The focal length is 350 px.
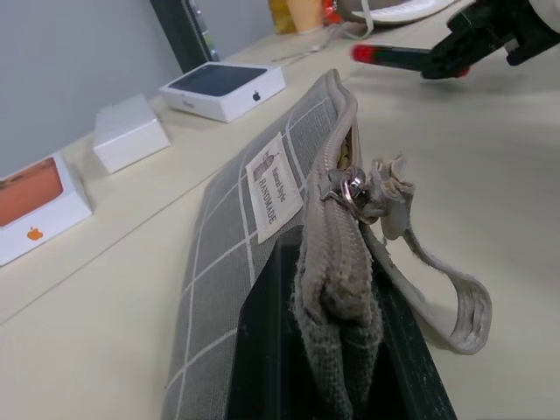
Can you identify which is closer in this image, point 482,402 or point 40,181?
point 482,402

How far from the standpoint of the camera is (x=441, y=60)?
26.6 cm

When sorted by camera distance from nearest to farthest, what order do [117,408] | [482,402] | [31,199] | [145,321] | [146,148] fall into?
1. [482,402]
2. [117,408]
3. [145,321]
4. [31,199]
5. [146,148]

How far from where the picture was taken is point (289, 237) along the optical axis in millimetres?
76

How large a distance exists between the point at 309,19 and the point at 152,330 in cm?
61.1

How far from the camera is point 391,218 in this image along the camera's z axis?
0.082 meters

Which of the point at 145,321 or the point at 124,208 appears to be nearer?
the point at 145,321

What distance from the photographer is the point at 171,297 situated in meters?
0.189

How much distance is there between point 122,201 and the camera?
0.313 metres

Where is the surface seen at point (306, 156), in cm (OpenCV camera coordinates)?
(1.0, -2.1, 13.0)

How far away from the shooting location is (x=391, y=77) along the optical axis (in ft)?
1.089

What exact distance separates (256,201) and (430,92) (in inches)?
8.20

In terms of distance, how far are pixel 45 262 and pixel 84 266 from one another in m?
0.050

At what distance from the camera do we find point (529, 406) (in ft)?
0.317

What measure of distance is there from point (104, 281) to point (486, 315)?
21.3cm

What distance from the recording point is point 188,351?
5.28 inches

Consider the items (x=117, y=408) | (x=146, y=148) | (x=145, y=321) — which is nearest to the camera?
(x=117, y=408)

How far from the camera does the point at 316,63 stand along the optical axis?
0.459m

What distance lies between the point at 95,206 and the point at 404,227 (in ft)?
1.022

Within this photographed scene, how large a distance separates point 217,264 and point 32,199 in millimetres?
263

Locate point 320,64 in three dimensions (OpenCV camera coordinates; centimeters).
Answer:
(5.4, -19.3, 44.9)

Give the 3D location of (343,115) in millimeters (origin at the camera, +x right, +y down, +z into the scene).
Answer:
(20, -31, 111)

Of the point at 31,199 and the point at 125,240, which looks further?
the point at 31,199
